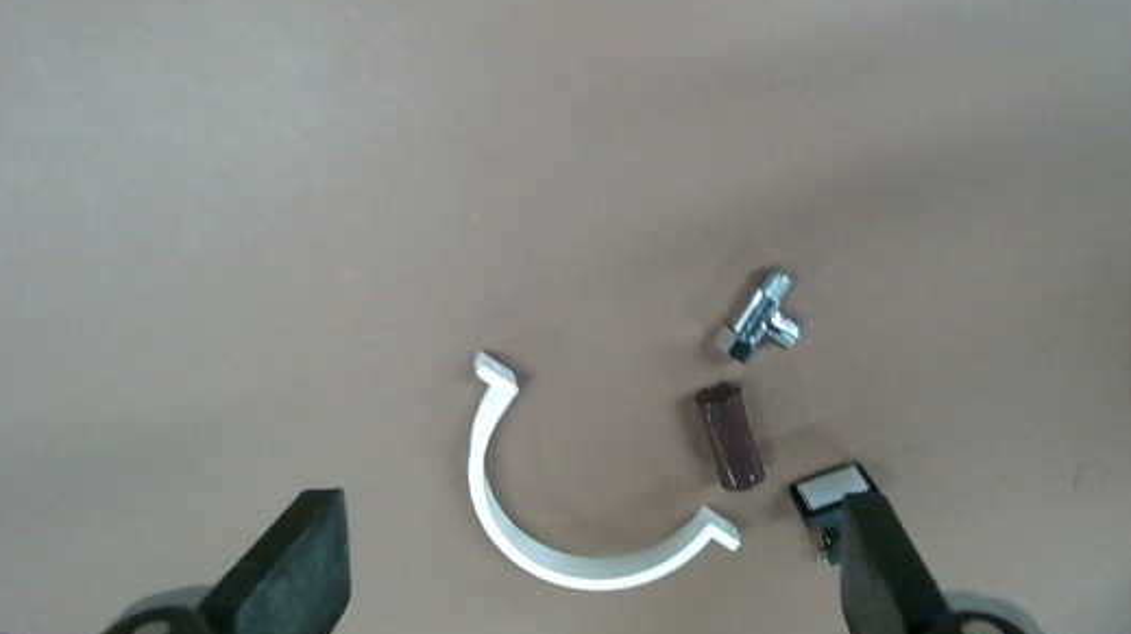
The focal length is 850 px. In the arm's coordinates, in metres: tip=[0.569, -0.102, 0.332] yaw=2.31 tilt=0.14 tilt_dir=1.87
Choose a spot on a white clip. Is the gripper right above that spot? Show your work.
White clip: at (580, 571)
Going straight down, the gripper lands at: (559, 245)
Gap right in the picture ≈ 0.007 m
Gap up in the picture ≈ -0.204 m
Picture right, in the arm's axes = (cos(yaw), sin(yaw)) = (cos(2.31), sin(2.31)) = (-0.674, 0.739)
Picture up, in the arm's axes = (-sin(yaw), cos(yaw)) = (-0.739, -0.674)
Move = gap right · picture right + gap up · picture up = 0.007 · (-0.674, 0.739) + (-0.204) · (-0.739, -0.674) = (0.146, 0.143) m
Target = tip + move = (0.569, -0.102) + (0.146, 0.143) = (0.715, 0.041) m
Distance to move = √(0.146² + 0.143²) = 0.204 m
Lined up (within 0.02 m)? 0.204 ≥ 0.02, so no
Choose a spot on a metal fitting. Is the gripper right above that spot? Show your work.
Metal fitting: at (761, 319)
Going straight down, the gripper lands at: (559, 245)
Gap right in the picture ≈ 0.118 m
Gap up in the picture ≈ -0.046 m
Picture right, in the arm's axes = (cos(yaw), sin(yaw)) = (cos(2.31), sin(2.31)) = (-0.674, 0.739)
Picture up, in the arm's axes = (-sin(yaw), cos(yaw)) = (-0.739, -0.674)
Move = gap right · picture right + gap up · picture up = 0.118 · (-0.674, 0.739) + (-0.046) · (-0.739, -0.674) = (-0.046, 0.118) m
Target = tip + move = (0.569, -0.102) + (-0.046, 0.118) = (0.523, 0.016) m
Distance to move = √((-0.046)² + 0.118²) = 0.127 m
Lined up (within 0.02 m)? 0.127 ≥ 0.02, so no
